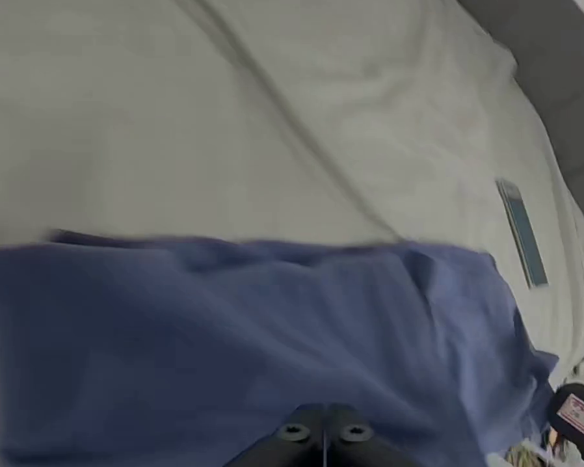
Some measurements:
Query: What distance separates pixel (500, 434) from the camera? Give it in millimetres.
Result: 232
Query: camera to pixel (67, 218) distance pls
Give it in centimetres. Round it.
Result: 15
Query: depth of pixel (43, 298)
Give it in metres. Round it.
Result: 0.13
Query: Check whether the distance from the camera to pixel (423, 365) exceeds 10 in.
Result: no
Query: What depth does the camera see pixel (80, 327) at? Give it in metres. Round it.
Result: 0.13
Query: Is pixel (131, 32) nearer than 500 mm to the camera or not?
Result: yes
